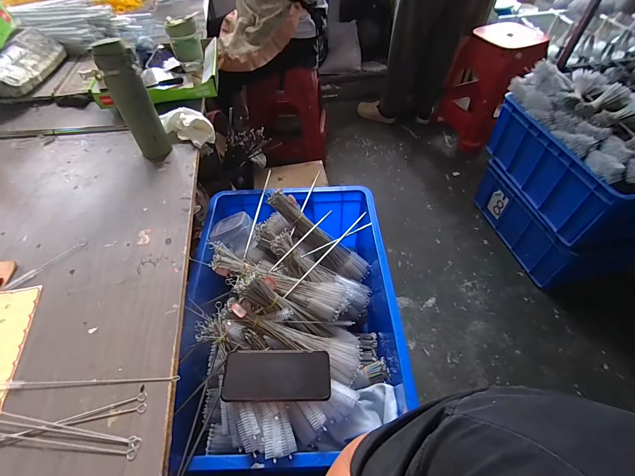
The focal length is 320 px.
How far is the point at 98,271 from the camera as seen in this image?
524 millimetres

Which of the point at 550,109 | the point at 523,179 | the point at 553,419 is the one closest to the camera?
the point at 553,419

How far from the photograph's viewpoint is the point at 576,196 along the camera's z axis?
0.974m

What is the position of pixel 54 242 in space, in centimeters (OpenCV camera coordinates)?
(-46.4, 0.7, 57.1)

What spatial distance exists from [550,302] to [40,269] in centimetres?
146.7

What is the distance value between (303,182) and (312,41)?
558 millimetres

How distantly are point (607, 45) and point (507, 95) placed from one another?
98.6 centimetres

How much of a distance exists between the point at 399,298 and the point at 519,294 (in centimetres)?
43.8

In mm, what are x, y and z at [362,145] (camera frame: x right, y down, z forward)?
(249, -513, 1795)

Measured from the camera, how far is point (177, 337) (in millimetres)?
458

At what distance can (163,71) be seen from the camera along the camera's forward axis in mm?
857

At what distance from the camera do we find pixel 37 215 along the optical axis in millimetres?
614

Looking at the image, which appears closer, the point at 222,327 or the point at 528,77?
the point at 222,327

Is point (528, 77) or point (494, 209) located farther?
point (494, 209)

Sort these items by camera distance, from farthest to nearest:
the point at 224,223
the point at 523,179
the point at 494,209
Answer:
the point at 494,209, the point at 523,179, the point at 224,223

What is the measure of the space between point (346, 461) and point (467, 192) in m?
1.484

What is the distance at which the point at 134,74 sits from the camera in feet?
1.954

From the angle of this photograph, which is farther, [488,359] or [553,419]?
[488,359]

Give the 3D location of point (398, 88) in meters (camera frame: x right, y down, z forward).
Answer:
(0.438, -0.807, 1.742)

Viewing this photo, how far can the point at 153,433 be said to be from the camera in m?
0.378

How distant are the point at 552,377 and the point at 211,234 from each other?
112.1 centimetres

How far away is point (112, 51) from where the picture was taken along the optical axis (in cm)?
55.9

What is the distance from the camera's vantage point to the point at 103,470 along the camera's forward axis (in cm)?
35.8
